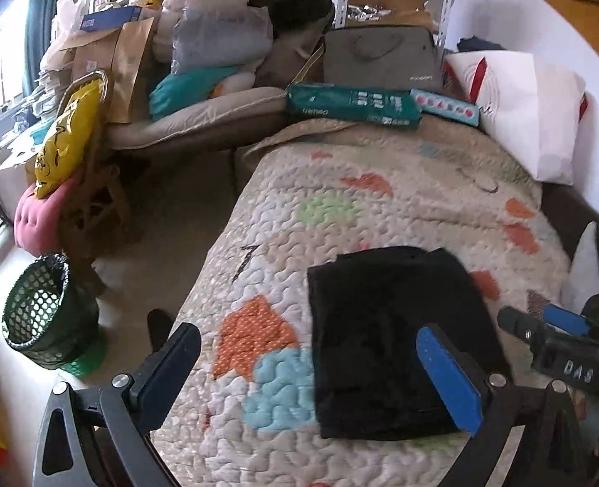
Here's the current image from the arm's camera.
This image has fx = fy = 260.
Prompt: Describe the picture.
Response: Gripper jaws are in front of a folded black cloth on a patterned quilt, in a room cluttered with bags, boxes and a basket.

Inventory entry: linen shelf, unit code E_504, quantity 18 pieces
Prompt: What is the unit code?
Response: E_504

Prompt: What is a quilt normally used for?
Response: It is used to cover a bed and keep people warm.

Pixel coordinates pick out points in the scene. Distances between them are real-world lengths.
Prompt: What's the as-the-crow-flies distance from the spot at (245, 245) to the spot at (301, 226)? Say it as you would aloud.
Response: eight centimetres

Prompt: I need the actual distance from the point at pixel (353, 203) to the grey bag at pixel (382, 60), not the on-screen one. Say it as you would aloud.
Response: sixty centimetres

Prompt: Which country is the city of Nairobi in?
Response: Nairobi is in Kenya.

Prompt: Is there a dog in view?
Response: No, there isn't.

